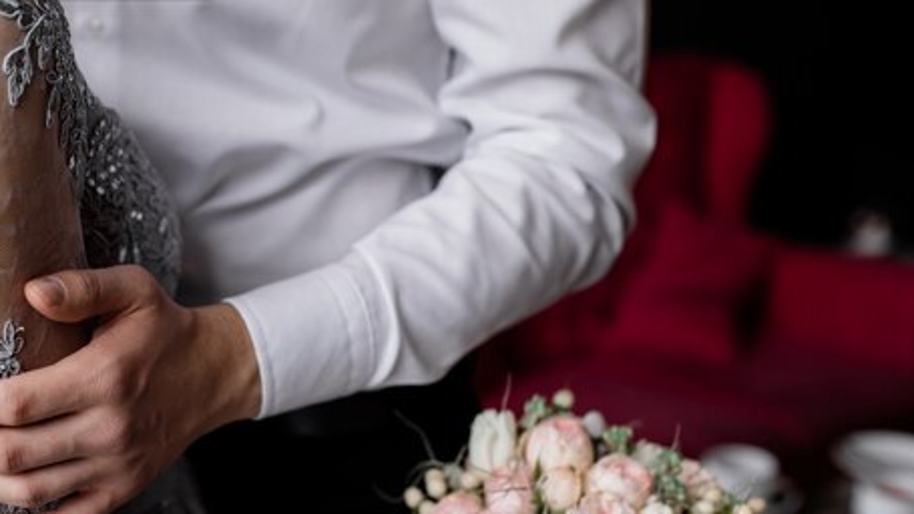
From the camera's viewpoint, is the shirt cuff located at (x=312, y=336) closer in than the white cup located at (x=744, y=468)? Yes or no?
Yes
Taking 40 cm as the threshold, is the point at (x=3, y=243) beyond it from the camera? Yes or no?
Yes
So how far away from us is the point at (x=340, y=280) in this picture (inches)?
37.1
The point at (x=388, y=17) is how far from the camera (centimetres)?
102.0
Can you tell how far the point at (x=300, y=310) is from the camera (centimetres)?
92.0
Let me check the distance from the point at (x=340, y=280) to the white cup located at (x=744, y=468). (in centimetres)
111.8
